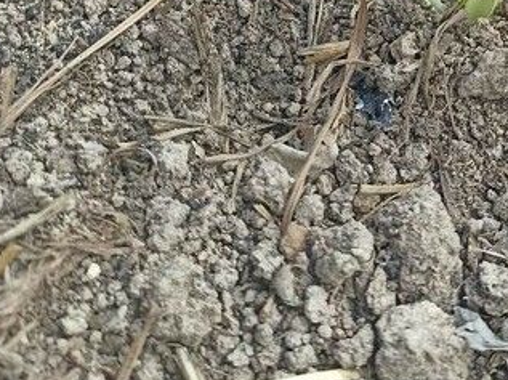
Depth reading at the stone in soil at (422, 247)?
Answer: 32.9 cm
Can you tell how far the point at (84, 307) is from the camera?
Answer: 31.5 cm
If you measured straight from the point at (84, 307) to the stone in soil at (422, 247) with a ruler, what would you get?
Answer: 6.2 cm
